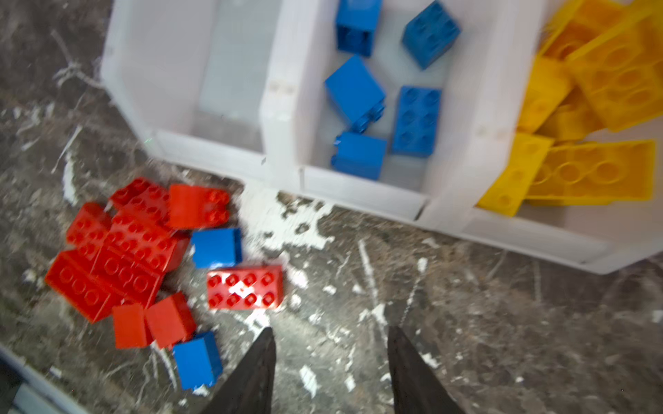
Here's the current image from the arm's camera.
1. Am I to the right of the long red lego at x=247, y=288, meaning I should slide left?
yes
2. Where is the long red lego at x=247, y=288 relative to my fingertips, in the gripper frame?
left by 7.2 cm, down by 6.2 cm, forward by 8.9 cm
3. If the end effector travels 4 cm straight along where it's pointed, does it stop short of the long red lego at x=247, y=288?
yes
